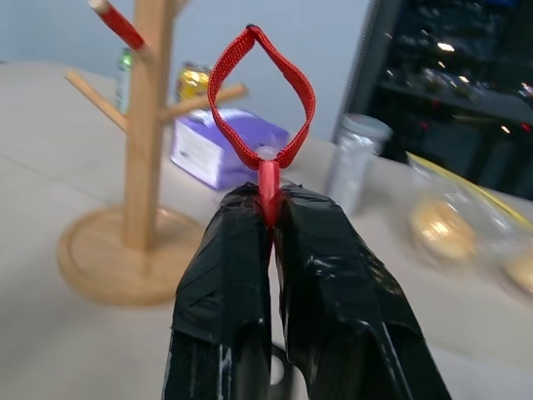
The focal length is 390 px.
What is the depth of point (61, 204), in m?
0.378
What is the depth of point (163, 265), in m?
0.302
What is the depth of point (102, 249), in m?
0.307
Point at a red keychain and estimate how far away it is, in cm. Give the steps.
Position in the image: (266, 168)
Opposite edges: (229, 142), (315, 99)
Size in pixels = sqrt((315 - 229)**2 + (142 - 99)**2) = 96 px
True size ~ 2.5 cm
Distance = focal length * true size / size in pixels = 390 * 2.5 / 96 = 10.2 cm
